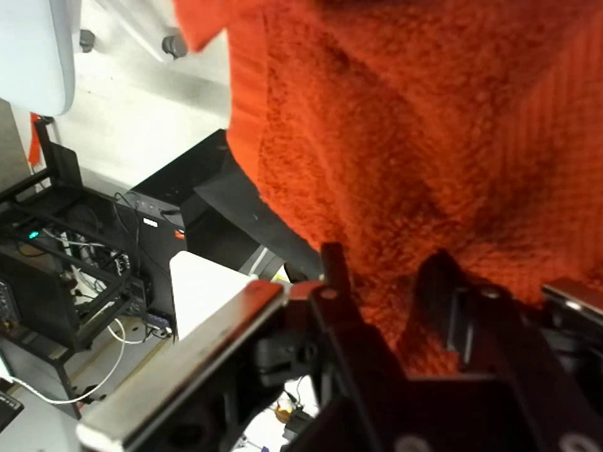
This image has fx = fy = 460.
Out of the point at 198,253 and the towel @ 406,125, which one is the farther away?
The point at 198,253.
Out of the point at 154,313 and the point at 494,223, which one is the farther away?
The point at 154,313.
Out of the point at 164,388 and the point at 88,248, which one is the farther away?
The point at 88,248.
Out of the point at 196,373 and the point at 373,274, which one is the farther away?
The point at 373,274.
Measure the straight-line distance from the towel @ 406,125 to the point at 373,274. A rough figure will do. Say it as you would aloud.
Six centimetres.
